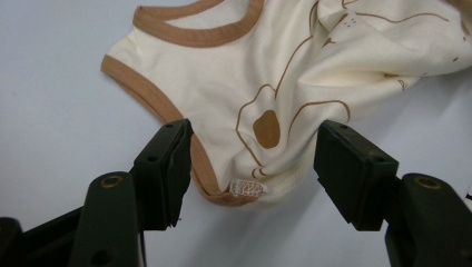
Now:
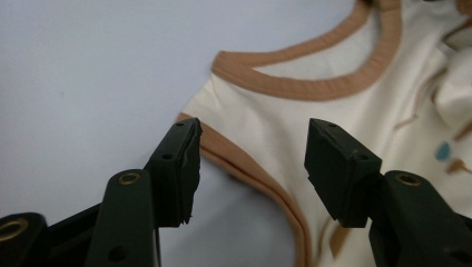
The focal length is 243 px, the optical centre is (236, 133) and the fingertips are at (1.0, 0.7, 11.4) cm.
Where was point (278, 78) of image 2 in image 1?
[185, 29]
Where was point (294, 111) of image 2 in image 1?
[198, 56]
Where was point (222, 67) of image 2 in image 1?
[141, 21]
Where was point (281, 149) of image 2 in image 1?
[188, 85]
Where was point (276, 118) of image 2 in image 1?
[186, 62]
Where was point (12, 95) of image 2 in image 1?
out of view
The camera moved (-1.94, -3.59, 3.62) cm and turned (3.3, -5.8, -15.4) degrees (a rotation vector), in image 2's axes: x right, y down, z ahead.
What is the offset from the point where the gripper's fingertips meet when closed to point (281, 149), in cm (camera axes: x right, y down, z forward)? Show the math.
Match in image 1: (188, 85)
Lens distortion: small
Without the rotation = (188, 85) rotated by (-3.3, 5.8, 15.4) degrees = (225, 92)
Parallax in y = 92 - 149 = -57 px
Pixels from centre = 92 - 133 = -41 px
Depth = (focal length · move down - pixels from centre · move ahead) / parallax = (243 · (-3.59) - (-41) · 3.62) / (-57) = (-872.37 - (-148.42)) / (-57) = -723.95 / (-57) = 12.7 cm
Right of the camera = (x - centre x) · depth / focal length = (281 - 236) · 12.7 / 243 = 2.4 cm
Down from the camera = (y - centre y) · depth / focal length = (149 - 133) · 12.7 / 243 = 0.8 cm
From the fingertips = (right, down, depth) - fingertips = (2.4, 0.8, 12.7) - (1.0, 0.7, 11.4) = (1.4, 0.1, 1.3) cm
Between the fingers? maybe
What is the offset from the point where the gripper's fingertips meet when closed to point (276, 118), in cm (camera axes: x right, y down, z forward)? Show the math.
Match in image 1: (186, 62)
Lens distortion: small
Without the rotation = (186, 62) rotated by (-3.3, 5.8, 15.4) degrees = (230, 70)
Parallax in y = 70 - 118 = -48 px
Pixels from centre = 70 - 133 = -63 px
Depth = (focal length · move down - pixels from centre · move ahead) / parallax = (243 · (-3.59) - (-63) · 3.62) / (-48) = (-872.37 - (-228.06)) / (-48) = -644.31 / (-48) = 13.4 cm
Right of the camera = (x - centre x) · depth / focal length = (276 - 236) · 13.4 / 243 = 2.2 cm
Down from the camera = (y - centre y) · depth / focal length = (118 - 133) · 13.4 / 243 = -0.8 cm
From the fingertips = (right, down, depth) - fingertips = (2.2, -0.8, 13.4) - (1.0, 0.7, 11.4) = (1.2, -1.5, 2.0) cm
Between the fingers? no
